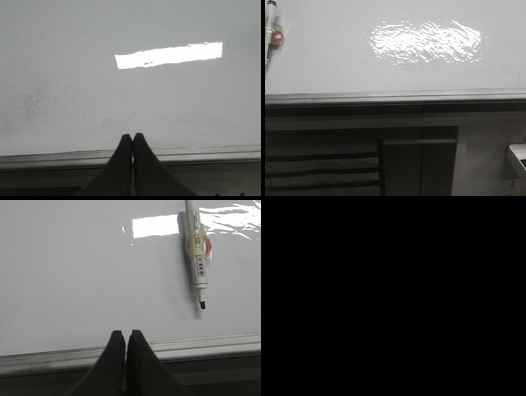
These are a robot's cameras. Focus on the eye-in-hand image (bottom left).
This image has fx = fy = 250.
### Estimate the left/right move needed to align the gripper with the white marker at (196, 248).
A) right by 3.2 inches
B) left by 3.2 inches
A) right by 3.2 inches

### Approach-axis distance from fingertips to the white marker at (196, 248), please.
A) 6.9 inches
B) 15.0 inches
A) 6.9 inches

### Is the white marker at (196, 248) higher or lower than the gripper's aim point in the wrist camera, and by what distance, in inches?
Up by 0.1 inches

